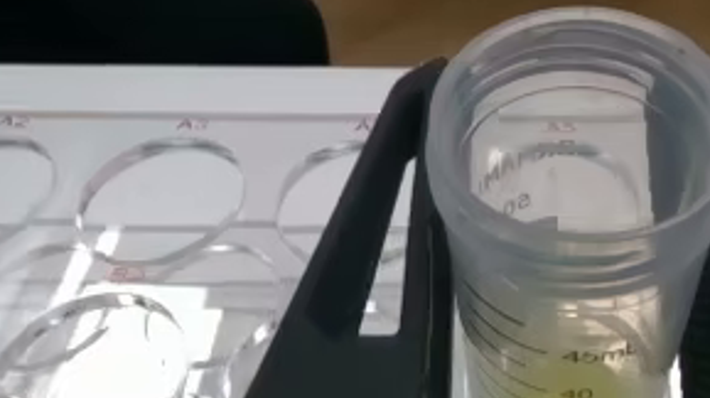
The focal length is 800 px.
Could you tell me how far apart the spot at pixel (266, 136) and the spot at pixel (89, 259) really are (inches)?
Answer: 2.4 inches
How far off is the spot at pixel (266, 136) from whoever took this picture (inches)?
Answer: 10.1 inches
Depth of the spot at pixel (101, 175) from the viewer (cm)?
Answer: 25.9 centimeters
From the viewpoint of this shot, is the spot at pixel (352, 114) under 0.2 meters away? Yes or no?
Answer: no
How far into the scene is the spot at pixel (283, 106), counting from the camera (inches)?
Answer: 10.7 inches
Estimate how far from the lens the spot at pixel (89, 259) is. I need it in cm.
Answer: 23.4 centimeters
